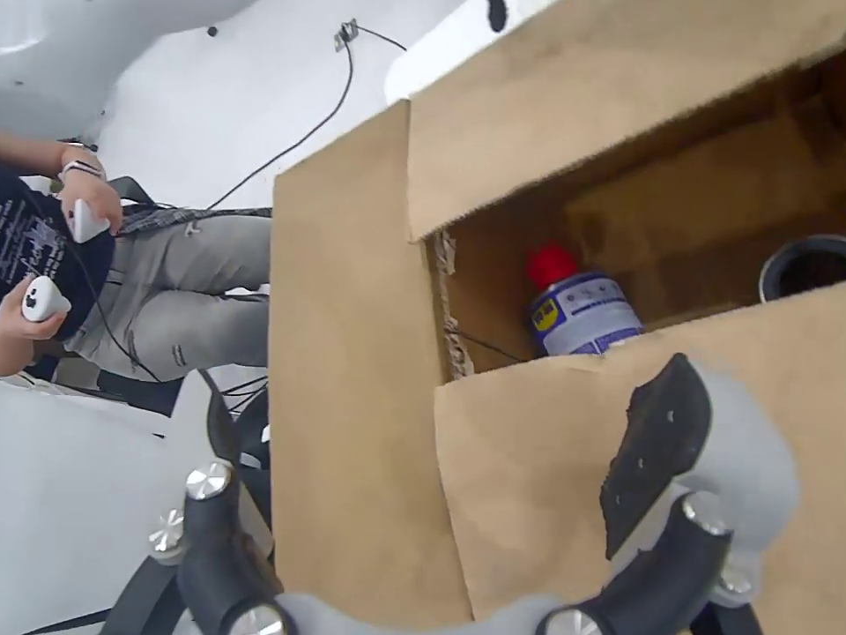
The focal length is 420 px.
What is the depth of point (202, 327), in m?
0.792
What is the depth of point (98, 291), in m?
0.755
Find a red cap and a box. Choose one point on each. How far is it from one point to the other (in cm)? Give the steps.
Red cap: at (552, 261), depth ≈ 29.0 cm
Box: at (647, 113), depth ≈ 16.8 cm
Difference across the image ≈ 3.6 cm
Depth difference = 29.0 - 16.8 = 12.2 cm
Distance = sqrt(difference across the image^2 + depth difference^2) = sqrt(3.6^2 + 12.2^2) = 12.7 cm
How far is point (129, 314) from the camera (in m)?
0.805
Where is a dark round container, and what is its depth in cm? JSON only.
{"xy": [820, 261], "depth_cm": 21.8}
